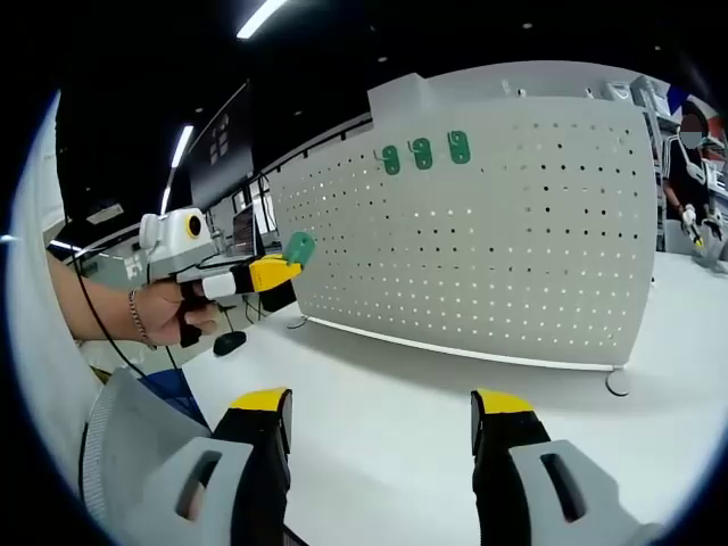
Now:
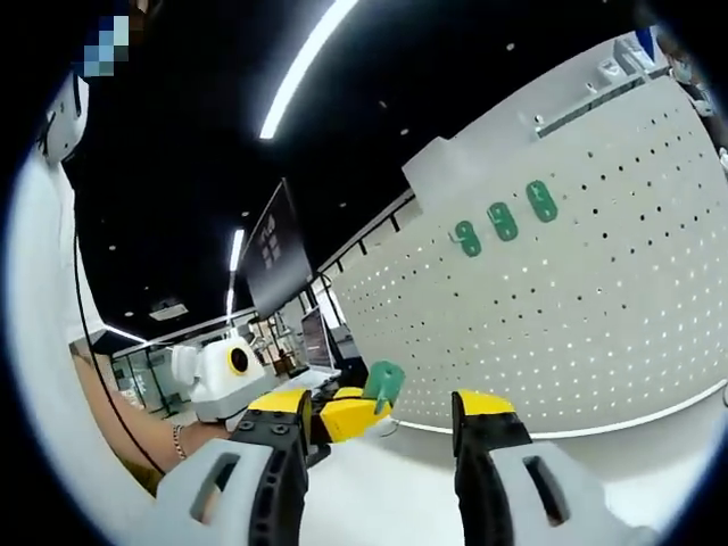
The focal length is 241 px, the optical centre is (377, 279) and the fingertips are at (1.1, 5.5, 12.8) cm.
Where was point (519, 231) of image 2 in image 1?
[433, 164]
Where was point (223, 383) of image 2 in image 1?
[180, 243]
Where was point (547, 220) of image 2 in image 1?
[459, 162]
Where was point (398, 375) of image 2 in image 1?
[310, 244]
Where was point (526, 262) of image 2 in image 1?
[433, 189]
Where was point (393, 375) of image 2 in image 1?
[306, 244]
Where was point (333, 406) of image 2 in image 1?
[260, 262]
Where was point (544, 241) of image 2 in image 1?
[452, 177]
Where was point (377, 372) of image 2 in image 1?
[294, 240]
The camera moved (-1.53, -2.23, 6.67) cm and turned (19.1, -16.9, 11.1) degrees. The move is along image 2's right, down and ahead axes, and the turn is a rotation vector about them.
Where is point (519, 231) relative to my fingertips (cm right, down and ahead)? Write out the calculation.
In image 1: (433, 164)
Lens distortion: too large to triangulate
Estimated depth ~ 22.7 cm
Right of the camera ~ 15.5 cm
Down from the camera ~ -5.3 cm
From the fingertips = (right, down, depth) - fingertips = (15.5, -5.3, 22.7) - (1.1, 5.5, 12.8) = (14.4, -10.8, 9.9) cm
Would closing now pinch that exact spot? no
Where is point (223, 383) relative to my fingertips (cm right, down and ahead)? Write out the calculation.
In image 1: (180, 243)
Lens distortion: too large to triangulate
Estimated depth ~ 15.4 cm
Right of the camera ~ -12.6 cm
Down from the camera ~ 8.5 cm
From the fingertips = (right, down, depth) - fingertips = (-12.6, 8.5, 15.4) - (1.1, 5.5, 12.8) = (-13.7, 3.0, 2.6) cm
Would closing now pinch that exact spot? no
